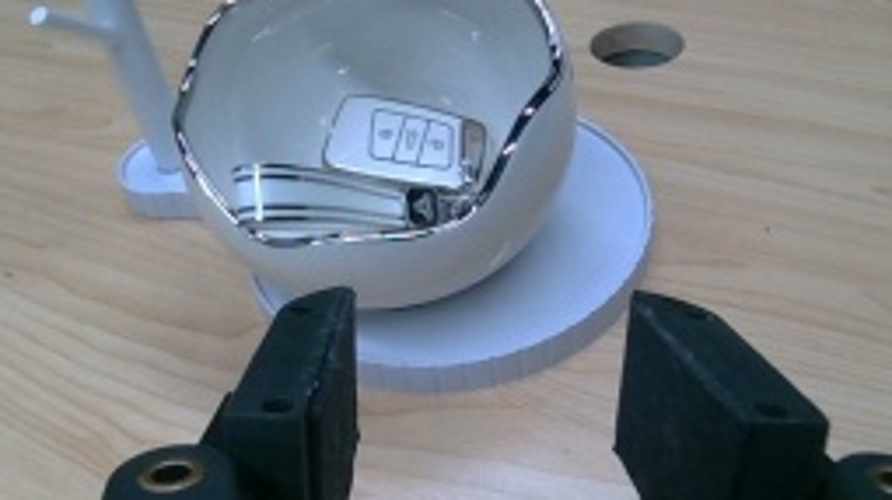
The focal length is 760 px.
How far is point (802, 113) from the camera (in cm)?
35.3
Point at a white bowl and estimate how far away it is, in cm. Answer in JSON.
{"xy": [376, 110], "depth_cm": 31.1}
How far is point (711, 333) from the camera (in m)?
0.090
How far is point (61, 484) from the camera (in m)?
0.268
